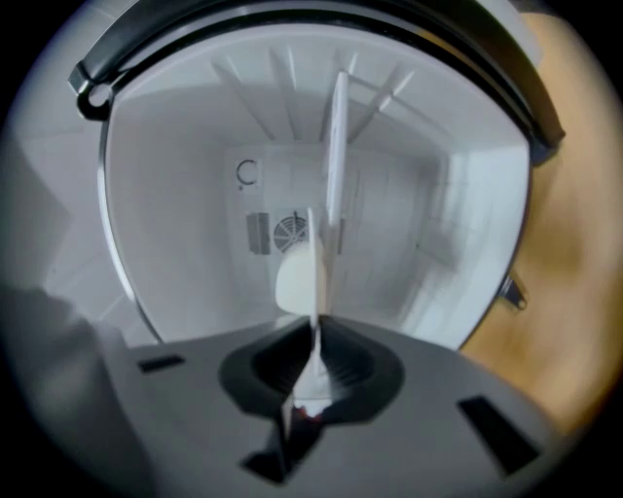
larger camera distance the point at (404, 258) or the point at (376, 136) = point at (404, 258)
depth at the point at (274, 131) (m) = 0.173
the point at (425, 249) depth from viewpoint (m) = 0.235
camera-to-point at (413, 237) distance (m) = 0.269
